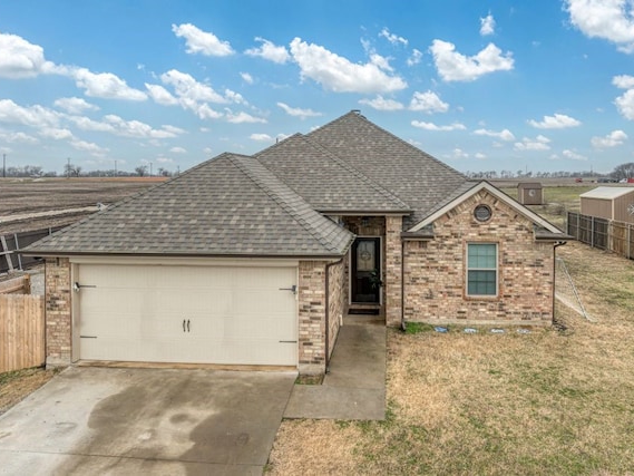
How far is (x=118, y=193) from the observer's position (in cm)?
7221

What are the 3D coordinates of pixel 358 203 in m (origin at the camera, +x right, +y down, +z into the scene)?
(1.12, -0.94, 13.07)

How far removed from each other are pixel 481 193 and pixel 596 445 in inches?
273

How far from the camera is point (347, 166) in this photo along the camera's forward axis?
15.1m

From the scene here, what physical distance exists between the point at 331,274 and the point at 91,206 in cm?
4954

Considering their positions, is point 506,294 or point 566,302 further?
point 566,302

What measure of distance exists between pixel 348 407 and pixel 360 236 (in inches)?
261

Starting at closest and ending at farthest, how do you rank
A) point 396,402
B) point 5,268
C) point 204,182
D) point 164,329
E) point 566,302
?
point 396,402
point 164,329
point 204,182
point 566,302
point 5,268

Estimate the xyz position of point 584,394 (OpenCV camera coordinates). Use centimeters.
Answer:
(480, 280, 875)

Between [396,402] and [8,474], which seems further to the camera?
[396,402]

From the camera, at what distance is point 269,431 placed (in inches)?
281

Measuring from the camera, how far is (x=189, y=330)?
9731mm

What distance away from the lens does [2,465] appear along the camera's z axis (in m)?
6.21

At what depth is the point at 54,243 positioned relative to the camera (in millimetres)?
9779

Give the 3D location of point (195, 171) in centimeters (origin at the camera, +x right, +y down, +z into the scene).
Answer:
(-309, -170, 1212)

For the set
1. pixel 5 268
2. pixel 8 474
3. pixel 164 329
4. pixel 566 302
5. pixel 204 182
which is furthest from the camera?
pixel 5 268

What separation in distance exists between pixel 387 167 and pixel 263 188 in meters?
6.19

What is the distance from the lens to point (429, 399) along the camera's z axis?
27.6 ft

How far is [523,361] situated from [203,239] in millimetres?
7233

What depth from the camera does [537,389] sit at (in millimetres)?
8902

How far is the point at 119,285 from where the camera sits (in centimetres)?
980

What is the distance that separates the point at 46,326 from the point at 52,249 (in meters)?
1.59
